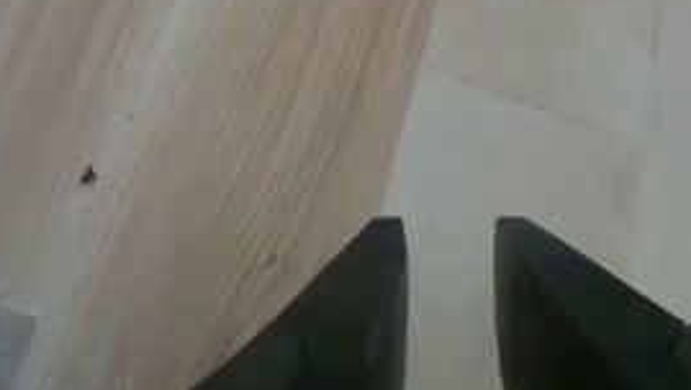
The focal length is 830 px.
**How far away does the spot at pixel 384,73 sit from the point where this was shot? I need it in cm.**
14.5 cm

**Need depth of the spot at pixel 599,106 from the camera. I need it in cm.**
15.2 cm

**From this vantage point, how far off is the spot at pixel 301,203? I need it in cm.**
13.5 cm

**For this image, determine the depth of the spot at pixel 186,375. I need it in cm.**
12.5 cm

**I'd like to know which is nearer the camera: the spot at pixel 75,111 or the spot at pixel 689,14.**
the spot at pixel 75,111

**Please tell me the depth of the spot at pixel 168,91 as seen from the camera. I need it in cm.**
13.6 cm

**I need the actual distance from the spot at pixel 689,14 to the spot at pixel 599,106, not the on-screen one. I need it in cm.**
3.2 cm

